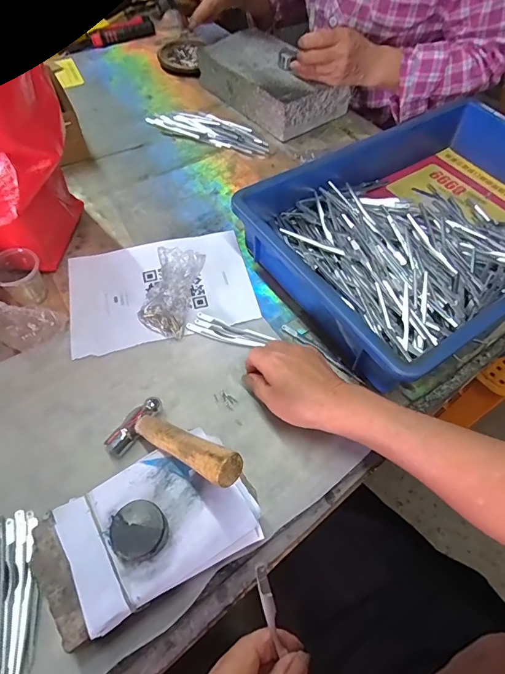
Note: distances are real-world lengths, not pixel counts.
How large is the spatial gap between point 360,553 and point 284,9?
977 millimetres

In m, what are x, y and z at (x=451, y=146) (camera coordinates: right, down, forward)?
(0.314, -0.299, 0.641)

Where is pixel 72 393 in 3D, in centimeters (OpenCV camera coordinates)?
(-18.0, 5.7, 40.8)

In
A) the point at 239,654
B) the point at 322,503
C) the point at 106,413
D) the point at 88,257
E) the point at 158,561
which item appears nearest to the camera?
the point at 239,654

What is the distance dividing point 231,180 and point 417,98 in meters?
0.355

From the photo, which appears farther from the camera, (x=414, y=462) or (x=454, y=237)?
(x=454, y=237)

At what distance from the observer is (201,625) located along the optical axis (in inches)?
12.46

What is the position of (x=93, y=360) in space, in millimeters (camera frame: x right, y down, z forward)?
(-168, 24, 429)

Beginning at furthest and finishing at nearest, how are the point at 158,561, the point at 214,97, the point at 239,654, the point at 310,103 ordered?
the point at 214,97 → the point at 310,103 → the point at 158,561 → the point at 239,654

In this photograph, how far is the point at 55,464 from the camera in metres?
0.372

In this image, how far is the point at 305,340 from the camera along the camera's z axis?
0.449 meters

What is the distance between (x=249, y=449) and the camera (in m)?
0.387

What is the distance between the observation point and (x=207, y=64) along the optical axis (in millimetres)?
678

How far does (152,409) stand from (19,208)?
24.9 cm

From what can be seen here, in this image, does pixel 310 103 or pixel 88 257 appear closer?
pixel 88 257

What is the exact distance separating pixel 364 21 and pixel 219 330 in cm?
57.6

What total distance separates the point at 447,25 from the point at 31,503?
2.803 feet

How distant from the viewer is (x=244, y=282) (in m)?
0.488

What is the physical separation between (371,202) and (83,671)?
1.835 feet

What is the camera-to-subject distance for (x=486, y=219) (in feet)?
1.802

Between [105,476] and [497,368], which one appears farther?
[497,368]

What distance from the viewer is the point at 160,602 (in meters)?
0.306

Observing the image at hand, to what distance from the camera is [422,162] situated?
645 mm
